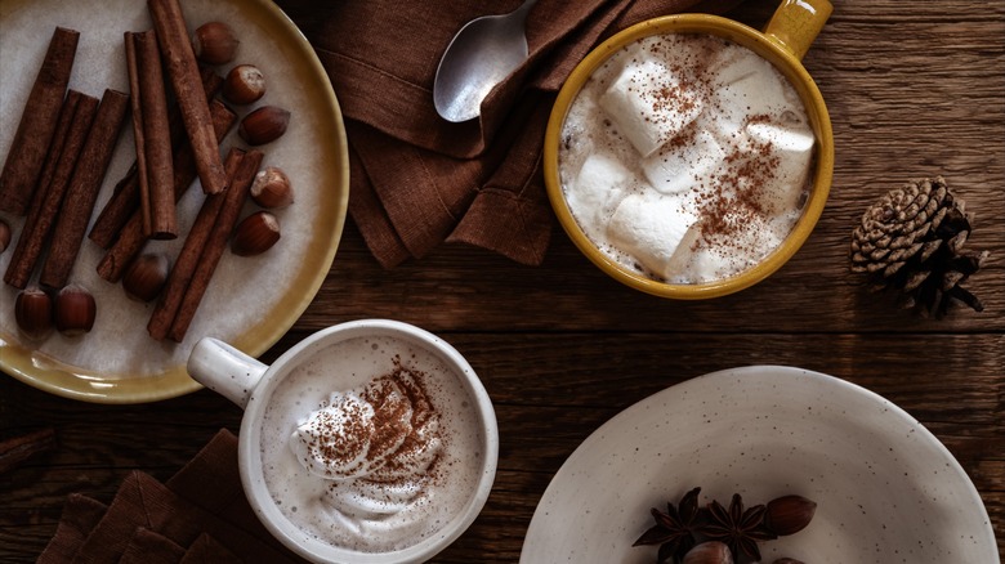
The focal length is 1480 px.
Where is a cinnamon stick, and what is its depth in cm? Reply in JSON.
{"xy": [138, 126], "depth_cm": 53.3}
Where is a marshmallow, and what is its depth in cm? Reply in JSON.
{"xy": [650, 104], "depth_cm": 51.9}
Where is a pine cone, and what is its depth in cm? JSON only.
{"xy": [918, 246], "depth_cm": 53.2}
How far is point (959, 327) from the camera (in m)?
0.56
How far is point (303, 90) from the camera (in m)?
0.55
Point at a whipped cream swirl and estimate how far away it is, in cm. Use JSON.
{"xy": [371, 450], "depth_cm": 49.5}
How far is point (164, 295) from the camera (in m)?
0.54
